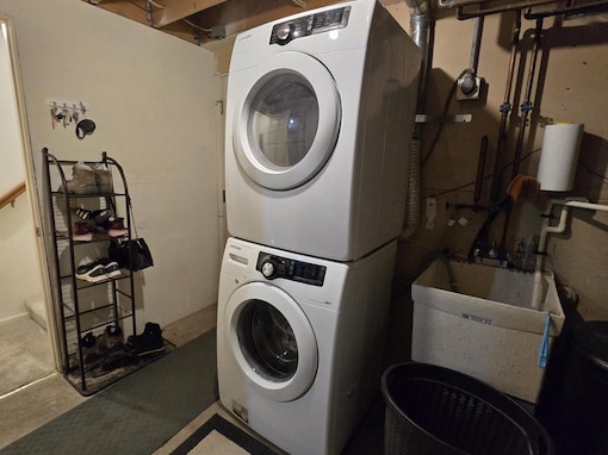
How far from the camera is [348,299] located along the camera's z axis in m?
1.14

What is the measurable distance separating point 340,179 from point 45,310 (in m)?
1.94

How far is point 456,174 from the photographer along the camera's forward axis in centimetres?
168

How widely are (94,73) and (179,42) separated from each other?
0.71 m

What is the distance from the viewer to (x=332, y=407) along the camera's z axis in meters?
1.19

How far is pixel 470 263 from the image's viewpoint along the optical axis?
162 centimetres

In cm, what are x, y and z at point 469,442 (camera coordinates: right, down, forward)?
(63, 82, 118)

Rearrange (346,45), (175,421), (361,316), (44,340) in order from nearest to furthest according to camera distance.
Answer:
(346,45), (361,316), (175,421), (44,340)

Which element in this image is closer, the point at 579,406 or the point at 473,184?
the point at 579,406

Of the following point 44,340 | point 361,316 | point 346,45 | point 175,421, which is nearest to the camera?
point 346,45

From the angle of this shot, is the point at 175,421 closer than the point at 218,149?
Yes

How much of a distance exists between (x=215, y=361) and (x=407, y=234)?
1484 millimetres

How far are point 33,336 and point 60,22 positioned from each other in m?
2.18

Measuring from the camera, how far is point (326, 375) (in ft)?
3.79

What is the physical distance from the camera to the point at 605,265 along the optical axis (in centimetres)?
142

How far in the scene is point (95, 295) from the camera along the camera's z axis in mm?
1945

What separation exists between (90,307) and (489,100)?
2654 millimetres

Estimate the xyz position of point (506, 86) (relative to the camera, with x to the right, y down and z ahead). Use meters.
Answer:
(0.99, -0.69, 1.50)

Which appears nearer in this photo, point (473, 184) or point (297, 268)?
point (297, 268)

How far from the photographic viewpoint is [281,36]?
115 centimetres

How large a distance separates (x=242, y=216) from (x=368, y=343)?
831 mm

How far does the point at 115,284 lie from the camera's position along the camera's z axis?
2.00 meters

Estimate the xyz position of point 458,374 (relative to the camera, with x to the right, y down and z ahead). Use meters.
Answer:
(0.60, 0.57, 1.20)
